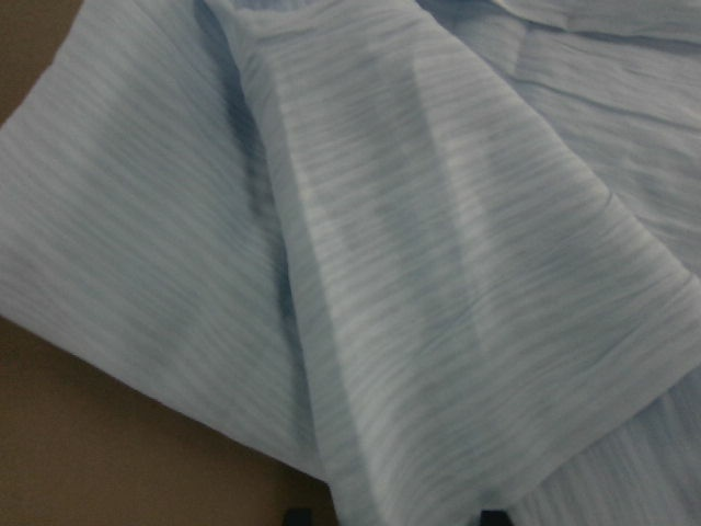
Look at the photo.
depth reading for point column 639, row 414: 16.0 centimeters
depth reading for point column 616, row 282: 16.6 centimeters
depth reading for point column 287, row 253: 17.5 centimeters
